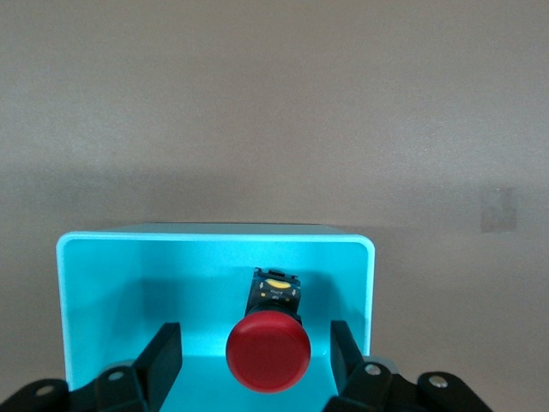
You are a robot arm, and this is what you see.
> fingers to the red button located at (267, 351) how far
Options: 2.3cm | 4.3cm | 8.0cm
2.3cm
> fingers to the cyan tray located at (214, 248) how far
Options: 7.2cm | 3.6cm
7.2cm
